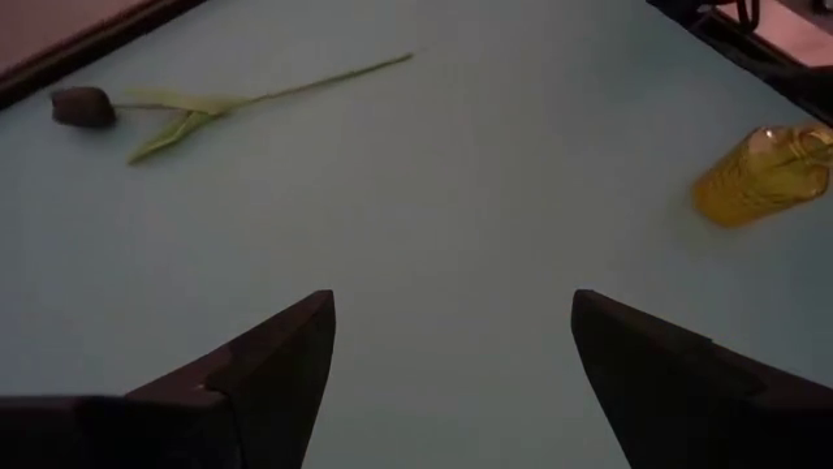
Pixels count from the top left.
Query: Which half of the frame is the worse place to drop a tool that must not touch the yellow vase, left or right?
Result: Right.
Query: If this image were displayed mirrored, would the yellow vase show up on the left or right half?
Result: Left.
